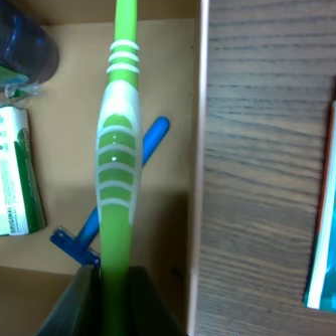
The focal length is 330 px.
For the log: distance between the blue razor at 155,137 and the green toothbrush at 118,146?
about 13.3 centimetres
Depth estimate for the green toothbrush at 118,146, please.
about 8.7 centimetres
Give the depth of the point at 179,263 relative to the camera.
about 22.5 centimetres
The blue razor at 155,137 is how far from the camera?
about 21.9 centimetres
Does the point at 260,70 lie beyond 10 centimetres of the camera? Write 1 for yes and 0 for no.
1
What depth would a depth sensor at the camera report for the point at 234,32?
about 22.2 centimetres
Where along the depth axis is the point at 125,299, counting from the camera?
about 8.2 centimetres
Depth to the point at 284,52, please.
about 22.2 centimetres
